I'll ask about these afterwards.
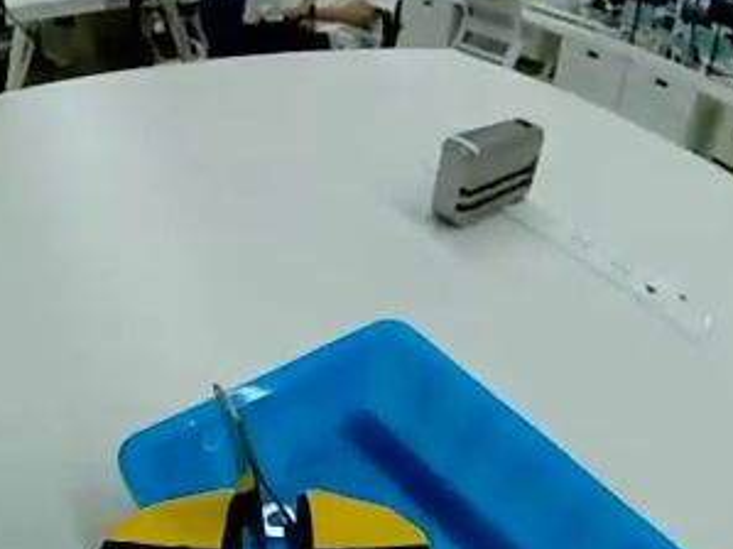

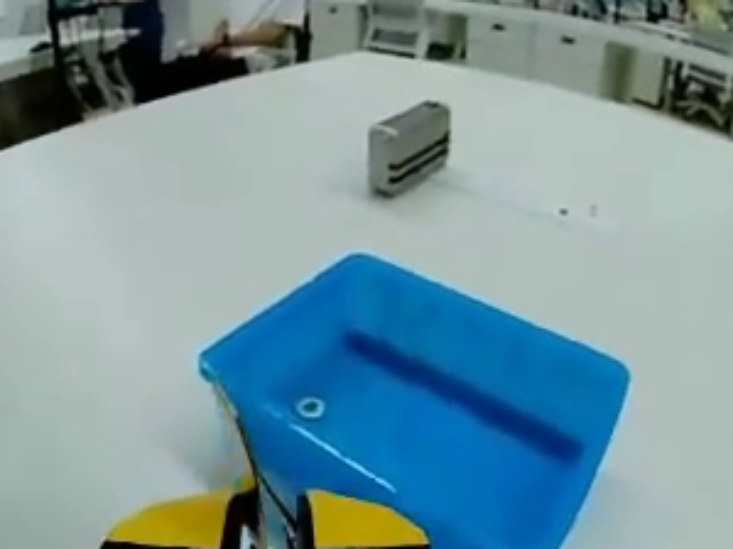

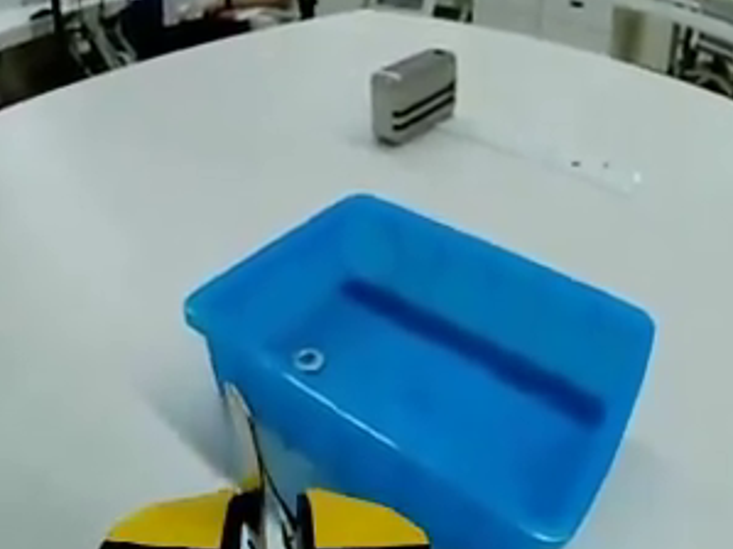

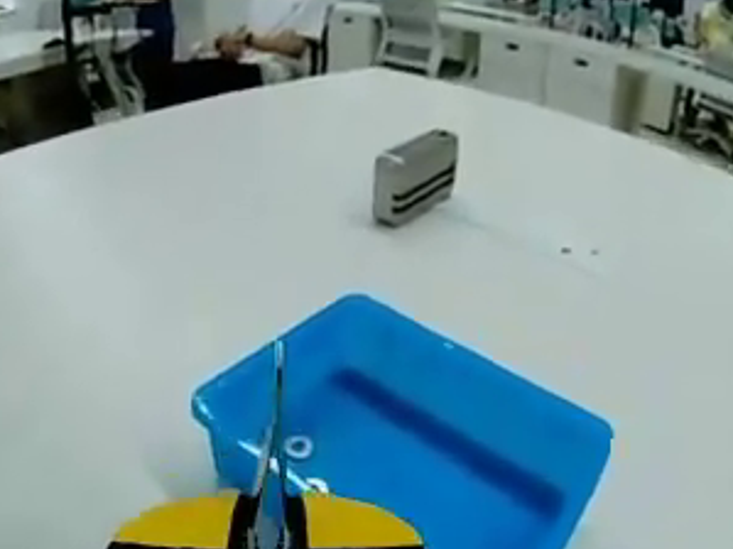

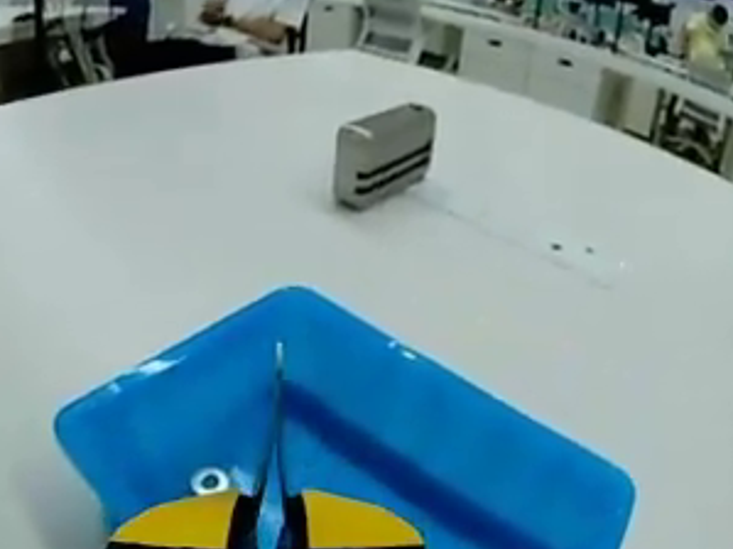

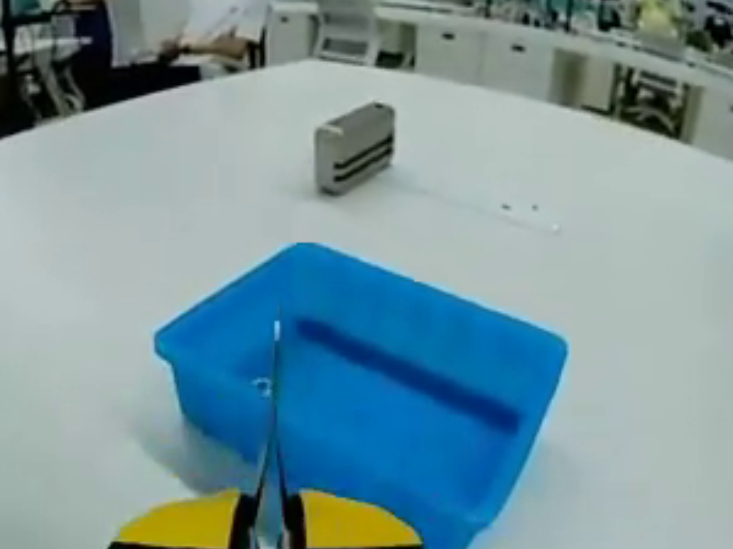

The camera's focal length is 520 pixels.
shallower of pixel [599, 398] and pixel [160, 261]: Pixel [599, 398].
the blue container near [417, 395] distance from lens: 28 cm.
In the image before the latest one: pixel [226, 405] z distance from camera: 21 cm.
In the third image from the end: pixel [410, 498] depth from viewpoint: 25 cm.
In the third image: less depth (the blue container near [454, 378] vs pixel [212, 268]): The blue container near [454, 378].
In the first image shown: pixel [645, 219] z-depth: 48 cm.
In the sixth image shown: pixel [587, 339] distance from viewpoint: 34 cm.
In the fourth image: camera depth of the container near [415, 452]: 27 cm.
